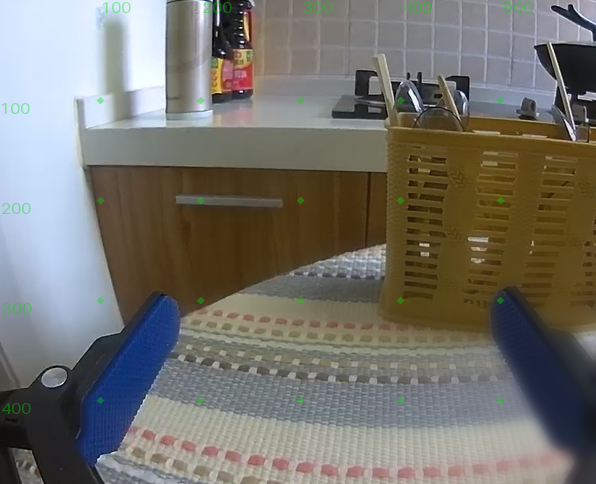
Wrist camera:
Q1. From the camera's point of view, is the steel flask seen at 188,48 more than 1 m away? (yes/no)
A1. No

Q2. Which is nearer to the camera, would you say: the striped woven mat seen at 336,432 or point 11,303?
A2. striped woven mat seen at 336,432

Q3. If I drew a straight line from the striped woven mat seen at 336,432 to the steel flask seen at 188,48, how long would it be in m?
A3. 0.496

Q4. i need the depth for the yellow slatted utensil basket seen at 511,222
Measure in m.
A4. 0.223

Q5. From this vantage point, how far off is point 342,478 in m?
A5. 0.174

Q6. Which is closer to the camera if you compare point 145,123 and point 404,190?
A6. point 404,190

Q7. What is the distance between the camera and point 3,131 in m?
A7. 0.337

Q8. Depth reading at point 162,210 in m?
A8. 0.516

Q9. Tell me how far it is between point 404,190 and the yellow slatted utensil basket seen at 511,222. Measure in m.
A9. 0.074

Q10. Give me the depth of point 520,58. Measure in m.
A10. 0.846

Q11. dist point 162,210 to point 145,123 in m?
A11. 0.124

